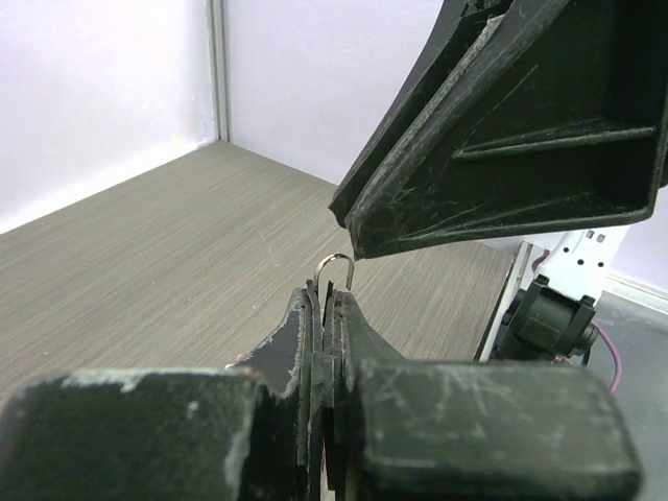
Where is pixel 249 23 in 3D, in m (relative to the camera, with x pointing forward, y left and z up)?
(0.817, 0.171, 0.461)

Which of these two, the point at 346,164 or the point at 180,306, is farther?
the point at 346,164

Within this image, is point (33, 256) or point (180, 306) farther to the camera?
point (33, 256)

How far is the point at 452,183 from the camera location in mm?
111

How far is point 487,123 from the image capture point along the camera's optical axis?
105 mm

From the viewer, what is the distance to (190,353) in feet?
1.639

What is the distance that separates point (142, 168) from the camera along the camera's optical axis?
0.832 m

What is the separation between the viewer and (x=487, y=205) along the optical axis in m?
0.115

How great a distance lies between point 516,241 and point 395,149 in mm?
715

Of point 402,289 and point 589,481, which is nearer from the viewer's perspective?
point 589,481

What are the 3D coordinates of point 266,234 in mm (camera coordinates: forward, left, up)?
(708, 118, 32)

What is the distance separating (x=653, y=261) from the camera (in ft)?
2.185

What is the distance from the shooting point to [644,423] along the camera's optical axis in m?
0.490

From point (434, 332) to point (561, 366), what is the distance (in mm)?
558

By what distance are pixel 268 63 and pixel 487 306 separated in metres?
0.638

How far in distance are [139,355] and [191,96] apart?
61.4 centimetres

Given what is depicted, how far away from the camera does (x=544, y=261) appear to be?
0.439m
